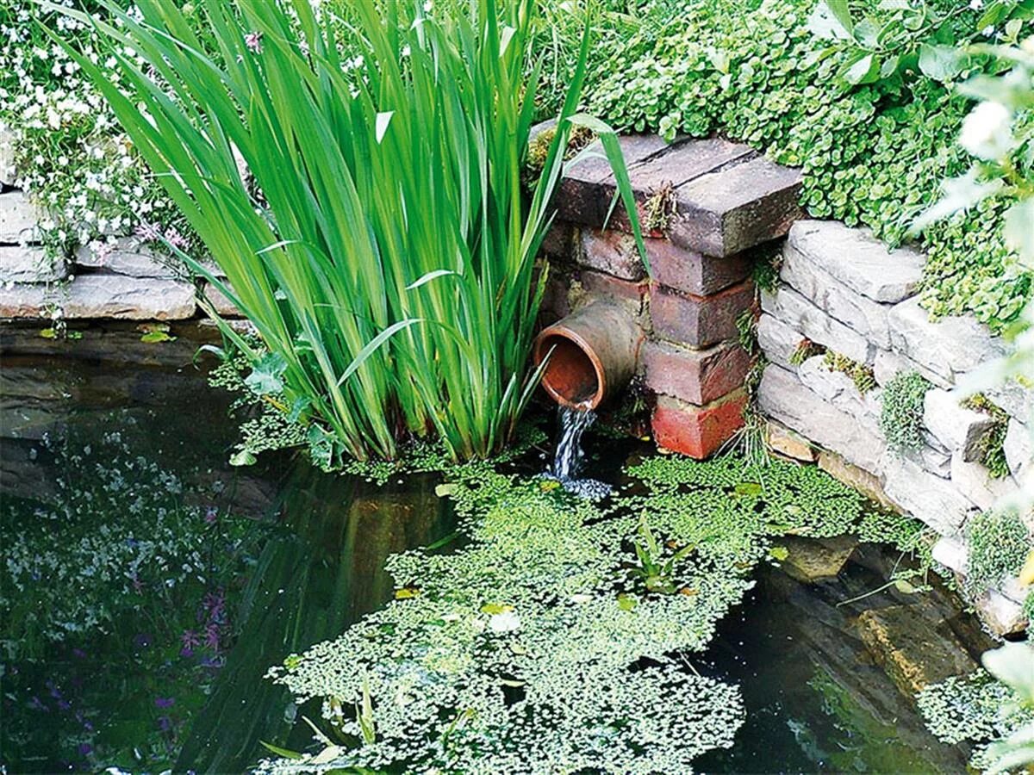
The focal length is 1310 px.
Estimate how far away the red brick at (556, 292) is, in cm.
367.0
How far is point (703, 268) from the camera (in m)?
3.291
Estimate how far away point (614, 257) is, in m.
3.455
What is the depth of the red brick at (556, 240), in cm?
358.2
